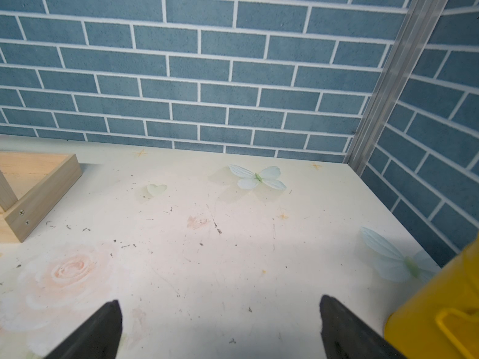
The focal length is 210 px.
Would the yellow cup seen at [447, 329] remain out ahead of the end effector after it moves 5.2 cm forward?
No.
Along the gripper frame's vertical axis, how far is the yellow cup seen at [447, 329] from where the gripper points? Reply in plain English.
Shift 5.3 cm down.
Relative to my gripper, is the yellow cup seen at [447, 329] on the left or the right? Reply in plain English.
I'm going with right.
